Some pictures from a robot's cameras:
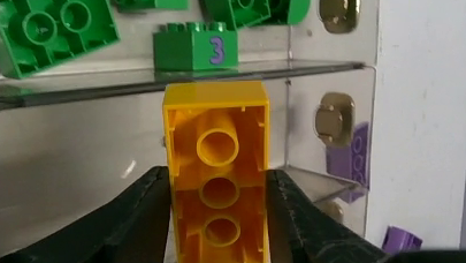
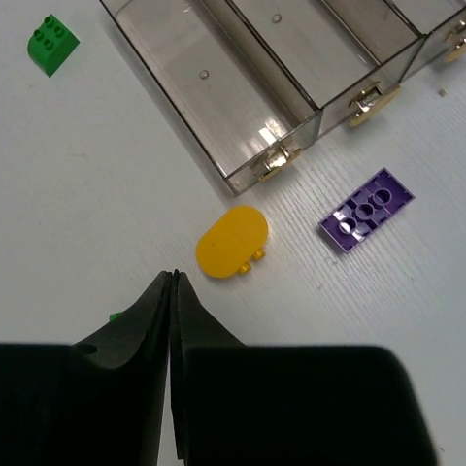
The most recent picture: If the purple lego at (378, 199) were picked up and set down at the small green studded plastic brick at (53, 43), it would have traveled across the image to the left.
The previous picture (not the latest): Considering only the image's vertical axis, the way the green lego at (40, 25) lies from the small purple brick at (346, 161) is up.
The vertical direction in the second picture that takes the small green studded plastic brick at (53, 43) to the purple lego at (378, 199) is down.
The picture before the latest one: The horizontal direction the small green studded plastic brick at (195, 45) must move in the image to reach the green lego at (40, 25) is left.
